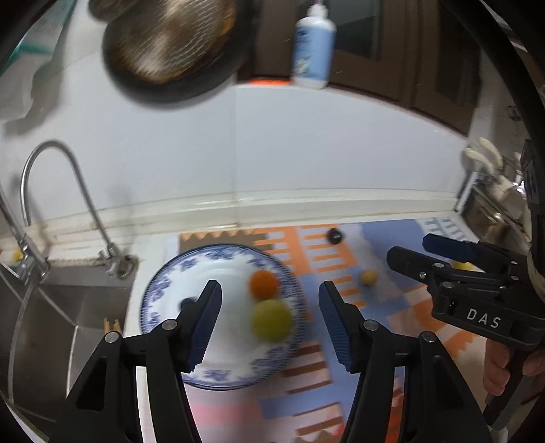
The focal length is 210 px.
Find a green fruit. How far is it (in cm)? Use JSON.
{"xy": [271, 317], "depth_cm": 20.8}
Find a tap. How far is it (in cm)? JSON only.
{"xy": [120, 265], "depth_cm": 28.4}
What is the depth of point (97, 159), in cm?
25.1
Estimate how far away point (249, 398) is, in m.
0.171
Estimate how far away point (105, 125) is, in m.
0.221
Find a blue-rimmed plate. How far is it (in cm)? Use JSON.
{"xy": [237, 359], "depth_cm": 20.3}
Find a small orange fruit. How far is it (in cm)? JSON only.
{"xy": [264, 282], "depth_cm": 25.6}
